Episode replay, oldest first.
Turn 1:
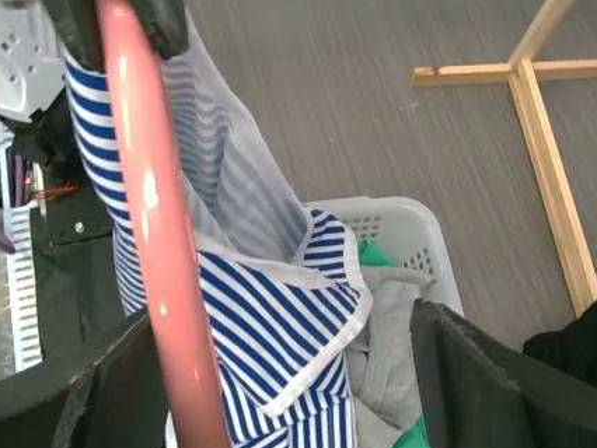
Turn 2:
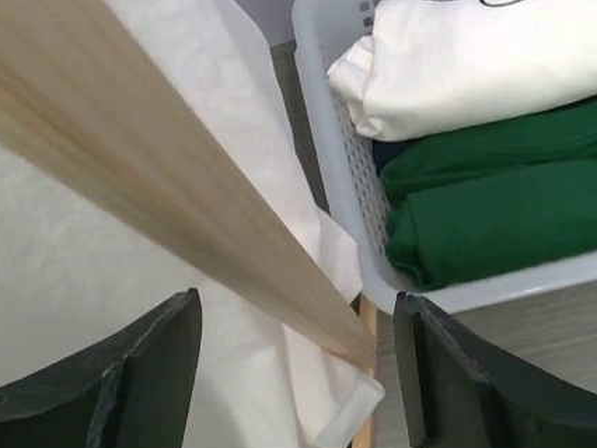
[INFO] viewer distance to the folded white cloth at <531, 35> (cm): 34.4
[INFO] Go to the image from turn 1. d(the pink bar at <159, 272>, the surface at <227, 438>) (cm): 3.9
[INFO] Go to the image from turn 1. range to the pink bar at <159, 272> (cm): 11.5
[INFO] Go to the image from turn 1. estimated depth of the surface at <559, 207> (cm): 62.3
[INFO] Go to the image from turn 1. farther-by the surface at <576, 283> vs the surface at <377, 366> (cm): 18.3
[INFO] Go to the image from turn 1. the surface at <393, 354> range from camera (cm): 41.5
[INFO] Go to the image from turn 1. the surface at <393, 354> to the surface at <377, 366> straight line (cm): 1.5
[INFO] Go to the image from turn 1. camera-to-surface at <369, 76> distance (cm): 71.1
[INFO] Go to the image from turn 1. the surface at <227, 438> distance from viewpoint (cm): 11.8
